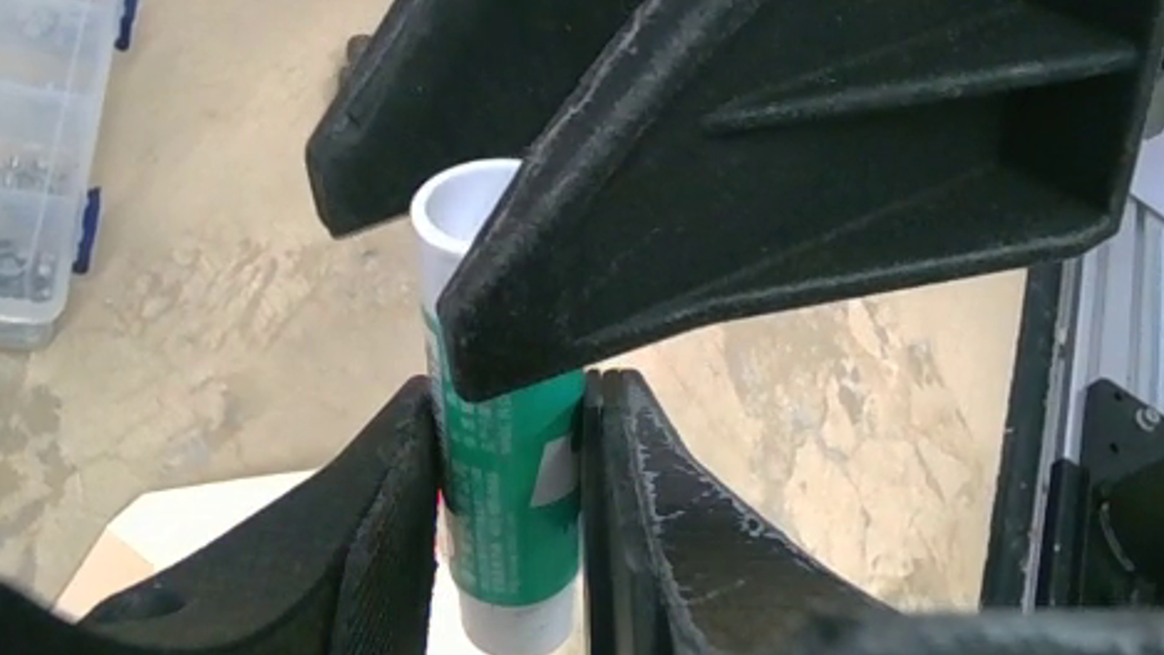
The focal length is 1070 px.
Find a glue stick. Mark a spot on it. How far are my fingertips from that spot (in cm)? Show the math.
Where the fingertips would meet: at (529, 391), depth: about 14.8 cm
Glue stick: at (507, 440), depth: about 12.6 cm
Forward = object depth - fingertip depth = 12.6 - 14.8 = -2.2 cm
Right of the fingertips: about -0.1 cm
Down from the fingertips: about 0.2 cm
Total distance = sqrt(forward^2 + right^2 + down^2) = sqrt((-2.2)^2 + (-0.1)^2 + 0.2^2) = 2.2 cm
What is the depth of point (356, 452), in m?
0.109
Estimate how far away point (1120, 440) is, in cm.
62.7
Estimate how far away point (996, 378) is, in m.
0.632
